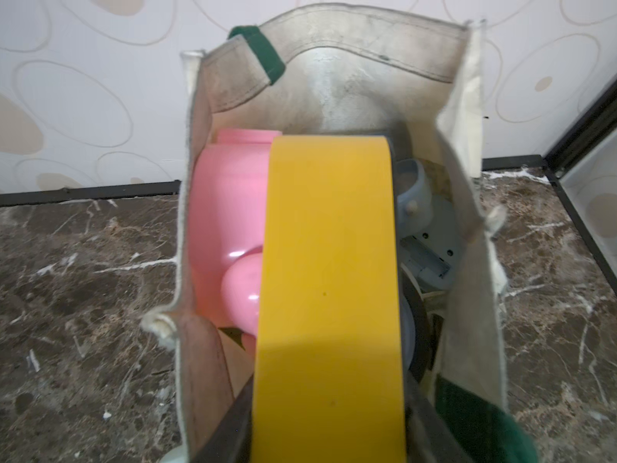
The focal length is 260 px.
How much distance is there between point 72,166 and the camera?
397mm

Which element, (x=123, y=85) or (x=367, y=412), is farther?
(x=123, y=85)

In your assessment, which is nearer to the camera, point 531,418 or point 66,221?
point 531,418

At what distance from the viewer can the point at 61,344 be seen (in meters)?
0.297

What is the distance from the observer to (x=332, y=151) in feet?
0.290

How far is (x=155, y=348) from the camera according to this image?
11.25 inches

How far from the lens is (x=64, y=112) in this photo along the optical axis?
32.9cm

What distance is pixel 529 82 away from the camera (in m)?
0.289

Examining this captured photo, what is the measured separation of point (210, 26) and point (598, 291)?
0.486 metres

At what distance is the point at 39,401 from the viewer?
273 millimetres

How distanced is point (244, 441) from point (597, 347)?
1.189 ft

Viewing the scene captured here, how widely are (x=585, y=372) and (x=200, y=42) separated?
48.7 centimetres

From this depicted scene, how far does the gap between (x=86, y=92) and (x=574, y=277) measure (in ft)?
1.928

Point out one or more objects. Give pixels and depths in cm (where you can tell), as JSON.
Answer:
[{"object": "pink clock", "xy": [225, 209]}, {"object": "yellow alarm clock", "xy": [326, 280], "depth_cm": 7.9}, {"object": "canvas bag", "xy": [362, 79]}]

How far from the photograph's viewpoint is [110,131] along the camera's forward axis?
35.2 cm

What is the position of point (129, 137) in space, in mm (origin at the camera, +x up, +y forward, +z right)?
(115, 360, -233)

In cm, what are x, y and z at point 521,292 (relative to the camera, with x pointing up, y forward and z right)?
(-6.4, 27.3, 24.1)
